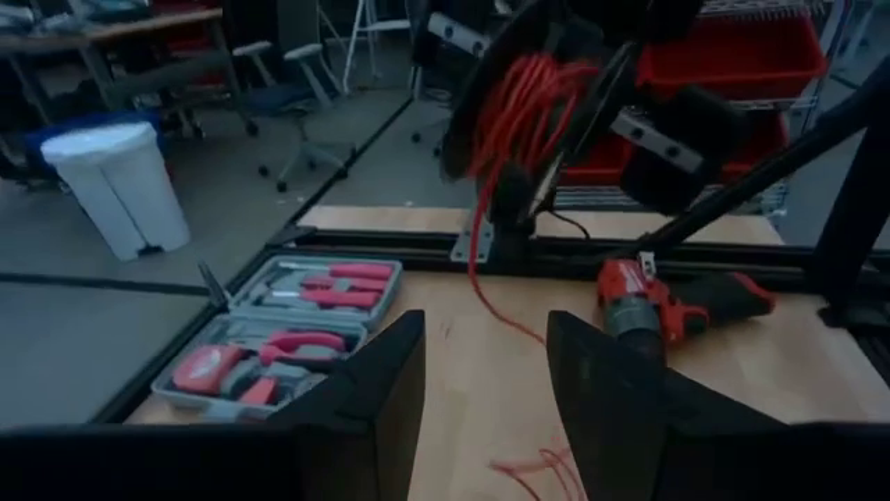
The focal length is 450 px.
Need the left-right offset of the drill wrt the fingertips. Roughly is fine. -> 20 cm right
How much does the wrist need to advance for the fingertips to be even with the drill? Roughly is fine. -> 31 cm
